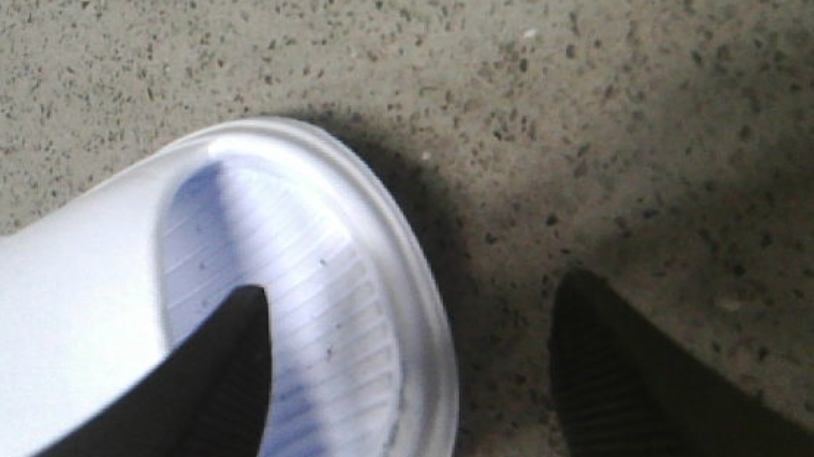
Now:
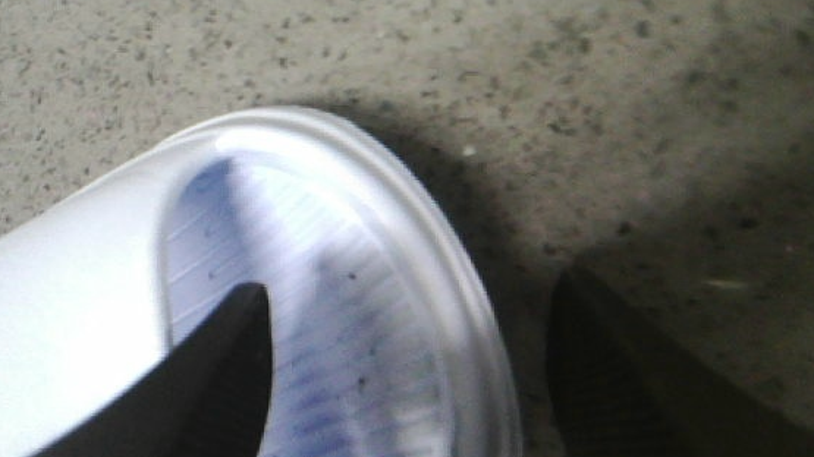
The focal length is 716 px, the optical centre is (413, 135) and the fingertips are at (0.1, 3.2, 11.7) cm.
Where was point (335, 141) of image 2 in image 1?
[312, 147]
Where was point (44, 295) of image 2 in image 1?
[51, 286]
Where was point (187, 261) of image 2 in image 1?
[180, 254]
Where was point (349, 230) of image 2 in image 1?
[321, 223]
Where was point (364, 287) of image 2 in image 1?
[332, 270]
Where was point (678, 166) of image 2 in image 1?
[596, 166]
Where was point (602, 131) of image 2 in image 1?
[535, 137]
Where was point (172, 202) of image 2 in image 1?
[168, 202]
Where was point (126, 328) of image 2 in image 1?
[128, 315]
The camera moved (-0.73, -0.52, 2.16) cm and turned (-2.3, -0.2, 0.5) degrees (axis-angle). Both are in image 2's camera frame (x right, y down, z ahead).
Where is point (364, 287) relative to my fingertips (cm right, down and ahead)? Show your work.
Match in image 1: (332, 270)
Lens distortion: small
Without the rotation = (332, 270) rotated by (2.3, 0.2, -0.5) degrees = (336, 241)
Disparity in y = 241 − 287 = -46 px
Pixels from centre = 241 − 135 = 106 px
Depth = (focal length × move down − pixels from centre × move ahead) / disparity = (716 × (-0.52) − 106 × 2.16) / (-46) = (-372.32 − 228.96) / (-46) = -601.28 / (-46) = 13.1 cm
Right of the camera = (x − centre x) × depth / focal length = (364 − 413) × 13.1 / 716 = -0.9 cm
Down from the camera = (y − centre y) × depth / focal length = (287 − 135) × 13.1 / 716 = 2.8 cm
From the fingertips = (right, down, depth) − fingertips = (-0.9, 2.8, 13.1) − (0.1, 3.2, 11.7) = (-1.0, -0.4, 1.4) cm
If I closed now, would that point be between the fingertips? maybe
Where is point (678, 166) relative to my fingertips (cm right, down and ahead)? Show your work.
Match in image 1: (596, 166)
Lens distortion: small
Without the rotation = (596, 166) rotated by (2.3, 0.2, -0.5) degrees = (599, 136)
Disparity in x = 599 − 678 = -79 px
Pixels from centre = 599 − 413 = 186 px
Depth = (focal length × move right − pixels from centre × move ahead) / disparity = (716 × (-0.73) − 186 × 2.16) / (-79) = (-522.68 − 401.76) / (-79) = -924.44 / (-79) = 11.7 cm
Right of the camera = (x − centre x) × depth / focal length = (678 − 413) × 11.7 / 716 = 4.3 cm
Down from the camera = (y − centre y) × depth / focal length = (166 − 135) × 11.7 / 716 = 0.5 cm
From the fingertips = (right, down, depth) − fingertips = (4.3, 0.5, 11.7) − (0.1, 3.2, 11.7) = (4.2, -2.7, 0.0) cm
If I closed now, would that point be between the fingertips? no
